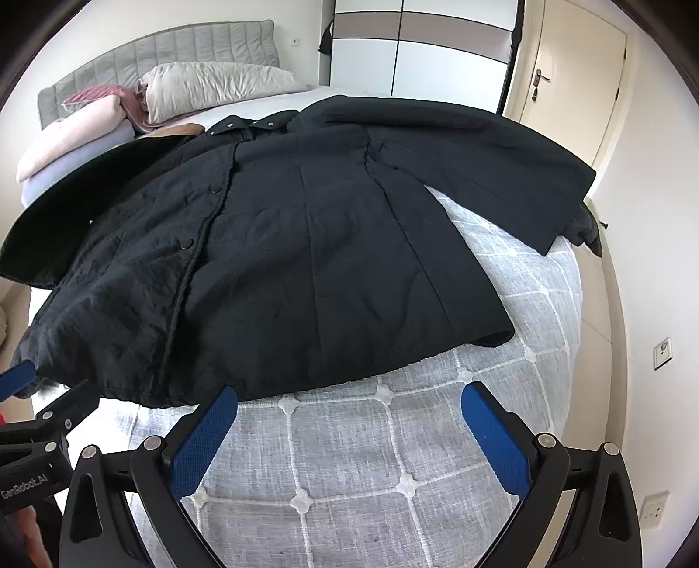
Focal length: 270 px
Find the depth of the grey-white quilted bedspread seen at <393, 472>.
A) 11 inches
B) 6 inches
B
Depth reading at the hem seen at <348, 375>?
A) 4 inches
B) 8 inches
B
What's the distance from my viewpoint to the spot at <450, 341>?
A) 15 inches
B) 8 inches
B
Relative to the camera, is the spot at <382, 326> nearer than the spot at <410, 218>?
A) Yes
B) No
A
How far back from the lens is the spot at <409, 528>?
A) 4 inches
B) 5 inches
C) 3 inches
B
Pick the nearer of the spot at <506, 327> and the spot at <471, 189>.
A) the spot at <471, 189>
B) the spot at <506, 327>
B
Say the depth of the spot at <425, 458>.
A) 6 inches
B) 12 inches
A
